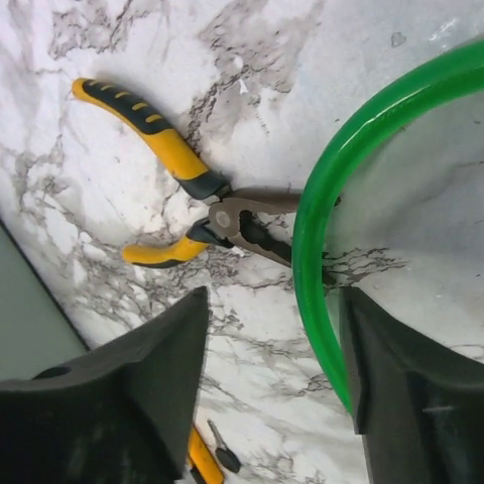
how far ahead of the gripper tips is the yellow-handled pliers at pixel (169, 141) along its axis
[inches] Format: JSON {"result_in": 2.9}
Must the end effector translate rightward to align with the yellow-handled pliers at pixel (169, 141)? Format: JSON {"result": false}
